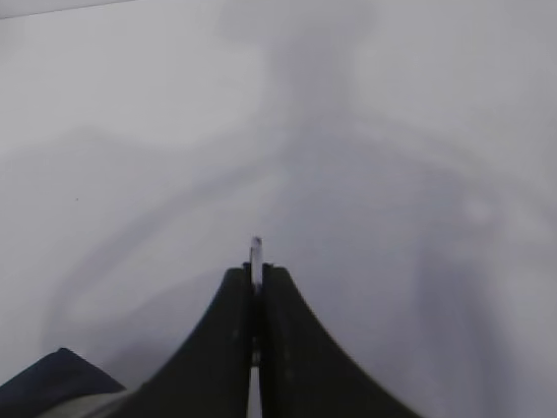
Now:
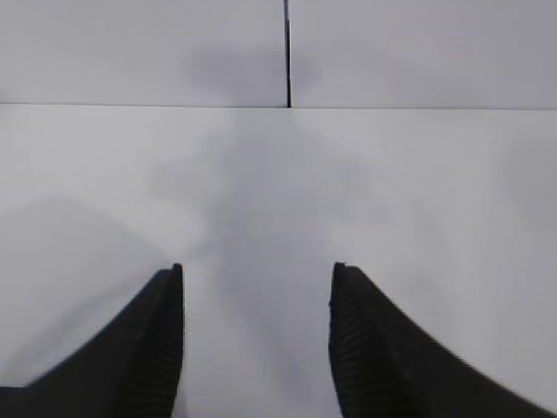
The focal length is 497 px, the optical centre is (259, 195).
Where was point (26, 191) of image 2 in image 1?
[6, 115]
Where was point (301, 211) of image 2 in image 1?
[350, 98]
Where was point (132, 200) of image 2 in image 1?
[131, 111]
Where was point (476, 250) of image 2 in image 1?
out of view
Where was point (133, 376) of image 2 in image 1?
on the gripper
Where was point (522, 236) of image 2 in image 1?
out of view
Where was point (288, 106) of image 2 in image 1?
out of view
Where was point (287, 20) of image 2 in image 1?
out of view
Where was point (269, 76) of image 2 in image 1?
out of view
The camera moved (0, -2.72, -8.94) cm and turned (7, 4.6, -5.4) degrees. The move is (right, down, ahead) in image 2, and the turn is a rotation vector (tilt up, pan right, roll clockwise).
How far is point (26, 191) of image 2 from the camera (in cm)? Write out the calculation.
Same point in image 1: (6, 115)
Lens distortion: small
Without the rotation = (6, 115) rotated by (-7, -4.6, 5.4) degrees = (-36, 148)
Shift in x = -36 - 26 = -62 px
Pixels from centre = -36 - 259 = -295 px
Depth = (focal length × move right - pixels from centre × move ahead) / shift = (497 × 0 - (-295) × (-8.94)) / (-62) = (0 - 2637.3) / (-62) = -2637.3 / (-62) = 42.5 cm
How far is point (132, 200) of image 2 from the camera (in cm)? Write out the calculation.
Same point in image 1: (131, 111)
Lens distortion: small
Without the rotation = (131, 111) rotated by (-7, -4.6, 5.4) degrees = (95, 158)
Shift in y = 158 - 200 = -42 px
Pixels from centre = 158 - 195 = -37 px
Depth = (focal length × move down - pixels from centre × move ahead) / shift = (497 × (-2.72) - (-37) × (-8.94)) / (-42) = (-1351.84 - 330.78) / (-42) = -1682.62 / (-42) = 40.1 cm
